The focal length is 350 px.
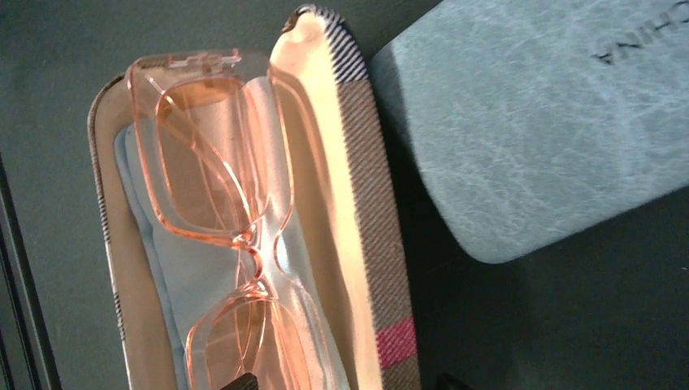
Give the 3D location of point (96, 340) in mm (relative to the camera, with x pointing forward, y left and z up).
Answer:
(196, 138, -82)

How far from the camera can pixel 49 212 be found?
0.666ft

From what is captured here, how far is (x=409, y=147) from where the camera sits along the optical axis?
3.65 inches

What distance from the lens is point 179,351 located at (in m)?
0.12

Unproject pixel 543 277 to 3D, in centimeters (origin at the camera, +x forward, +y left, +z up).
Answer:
(11.4, -6.6, -2.6)

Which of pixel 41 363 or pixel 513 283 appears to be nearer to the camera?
pixel 513 283

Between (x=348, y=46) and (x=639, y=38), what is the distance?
62 mm

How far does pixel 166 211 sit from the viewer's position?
115 millimetres

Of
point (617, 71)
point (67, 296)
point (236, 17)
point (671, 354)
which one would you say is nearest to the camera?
point (617, 71)

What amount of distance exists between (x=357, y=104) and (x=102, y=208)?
0.10m

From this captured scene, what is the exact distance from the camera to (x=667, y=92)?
0.237 feet

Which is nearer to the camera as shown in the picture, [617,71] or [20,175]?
[617,71]

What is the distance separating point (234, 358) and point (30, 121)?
0.629ft

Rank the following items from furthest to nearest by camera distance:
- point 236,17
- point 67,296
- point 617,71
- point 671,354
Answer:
point 67,296
point 236,17
point 671,354
point 617,71

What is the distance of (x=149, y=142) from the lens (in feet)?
0.38

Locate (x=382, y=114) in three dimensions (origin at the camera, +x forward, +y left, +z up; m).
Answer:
(0.097, -0.011, 0.022)

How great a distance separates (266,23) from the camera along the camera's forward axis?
0.14m

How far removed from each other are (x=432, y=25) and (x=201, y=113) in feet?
0.26

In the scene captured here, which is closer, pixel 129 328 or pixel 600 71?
pixel 600 71

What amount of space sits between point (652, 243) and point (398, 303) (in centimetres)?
8.1

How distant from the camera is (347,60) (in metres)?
0.08

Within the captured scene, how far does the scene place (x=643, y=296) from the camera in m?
0.10
